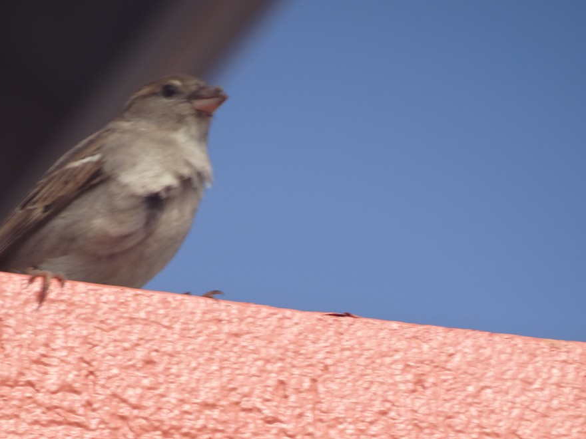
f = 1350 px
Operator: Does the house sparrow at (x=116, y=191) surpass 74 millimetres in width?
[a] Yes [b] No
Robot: b
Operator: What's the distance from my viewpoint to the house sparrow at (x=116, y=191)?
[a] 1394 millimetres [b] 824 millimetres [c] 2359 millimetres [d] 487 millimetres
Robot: d
